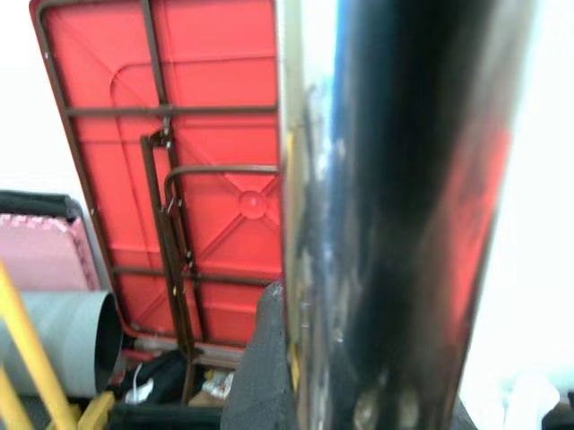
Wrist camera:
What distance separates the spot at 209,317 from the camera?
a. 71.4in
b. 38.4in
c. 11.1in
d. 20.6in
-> b
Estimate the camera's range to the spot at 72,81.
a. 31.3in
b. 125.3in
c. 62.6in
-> a
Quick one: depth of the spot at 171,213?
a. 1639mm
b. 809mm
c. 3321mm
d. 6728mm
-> b
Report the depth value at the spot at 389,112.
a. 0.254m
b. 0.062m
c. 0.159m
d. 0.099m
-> b
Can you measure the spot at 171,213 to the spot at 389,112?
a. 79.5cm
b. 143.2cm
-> a
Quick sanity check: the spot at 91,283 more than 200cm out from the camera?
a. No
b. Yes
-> a
